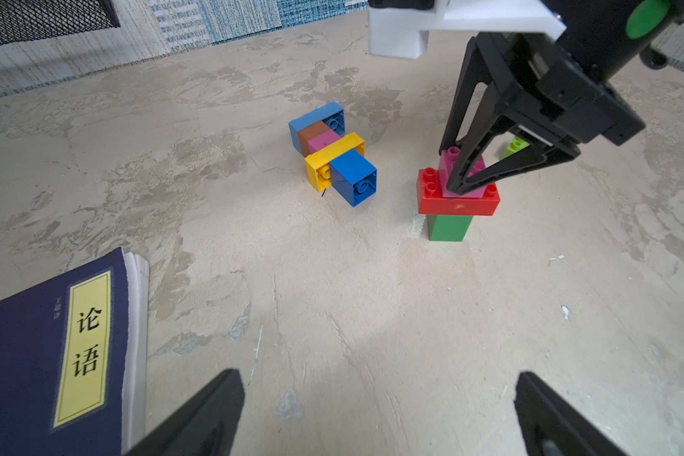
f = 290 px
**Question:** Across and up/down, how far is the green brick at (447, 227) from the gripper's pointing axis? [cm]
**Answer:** right: 5.7, down: 2.7

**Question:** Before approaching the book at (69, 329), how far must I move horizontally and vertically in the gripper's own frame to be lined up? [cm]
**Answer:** left: 21.9, down: 6.5

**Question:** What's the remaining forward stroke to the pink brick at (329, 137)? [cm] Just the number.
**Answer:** 24.1

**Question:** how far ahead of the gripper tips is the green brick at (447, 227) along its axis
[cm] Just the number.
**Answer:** 15.9

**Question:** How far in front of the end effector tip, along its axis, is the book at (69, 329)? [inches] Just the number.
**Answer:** 3.3

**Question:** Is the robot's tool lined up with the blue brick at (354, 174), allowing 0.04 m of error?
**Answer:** Yes

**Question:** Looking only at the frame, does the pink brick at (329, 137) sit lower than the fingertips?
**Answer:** No

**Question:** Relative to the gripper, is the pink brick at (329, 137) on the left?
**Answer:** Yes

